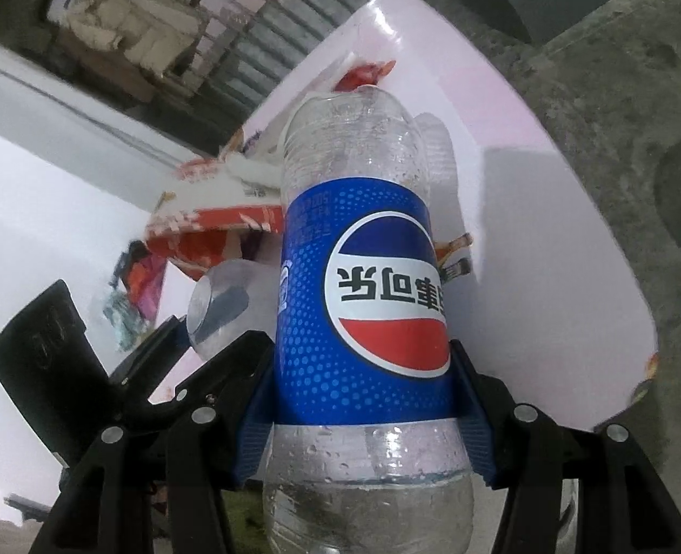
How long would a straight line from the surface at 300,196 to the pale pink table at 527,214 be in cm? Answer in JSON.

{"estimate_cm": 9.1}

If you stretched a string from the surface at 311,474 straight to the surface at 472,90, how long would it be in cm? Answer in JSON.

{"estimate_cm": 20.6}

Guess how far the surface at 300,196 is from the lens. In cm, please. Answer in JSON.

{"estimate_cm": 11.9}

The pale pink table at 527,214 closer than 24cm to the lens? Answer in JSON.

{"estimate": true}

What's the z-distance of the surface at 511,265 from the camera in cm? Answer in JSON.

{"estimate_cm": 11.7}

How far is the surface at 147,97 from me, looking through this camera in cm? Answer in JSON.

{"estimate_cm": 142.1}

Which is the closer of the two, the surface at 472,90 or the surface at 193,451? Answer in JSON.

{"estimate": "surface at 193,451"}

